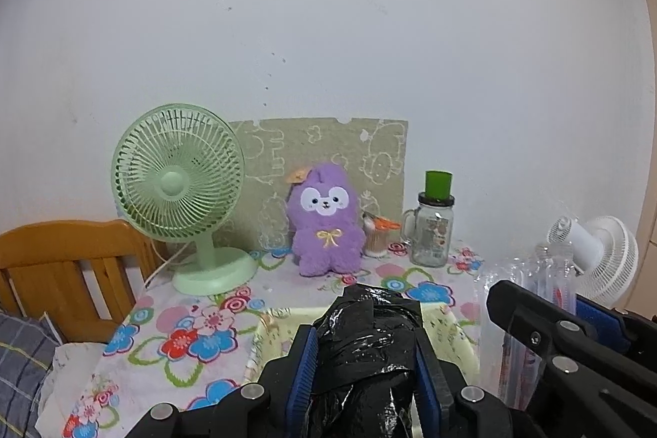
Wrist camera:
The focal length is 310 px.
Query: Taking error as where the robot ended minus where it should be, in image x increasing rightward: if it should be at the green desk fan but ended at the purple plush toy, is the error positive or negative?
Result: positive
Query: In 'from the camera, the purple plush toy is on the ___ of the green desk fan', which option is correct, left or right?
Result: right
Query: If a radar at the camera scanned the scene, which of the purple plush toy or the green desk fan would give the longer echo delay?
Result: the purple plush toy
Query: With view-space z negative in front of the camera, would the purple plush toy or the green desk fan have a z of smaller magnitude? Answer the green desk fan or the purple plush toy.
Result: the green desk fan
